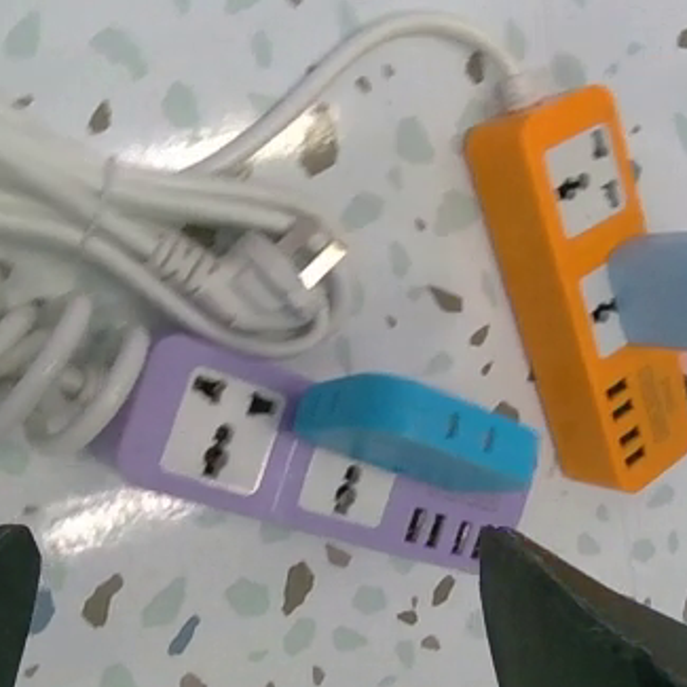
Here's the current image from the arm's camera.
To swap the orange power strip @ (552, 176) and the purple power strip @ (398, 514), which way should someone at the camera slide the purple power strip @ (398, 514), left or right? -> Right.
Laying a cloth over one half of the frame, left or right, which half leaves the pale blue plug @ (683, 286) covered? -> Right.
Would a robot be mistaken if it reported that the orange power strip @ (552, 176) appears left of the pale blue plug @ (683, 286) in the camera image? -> No.
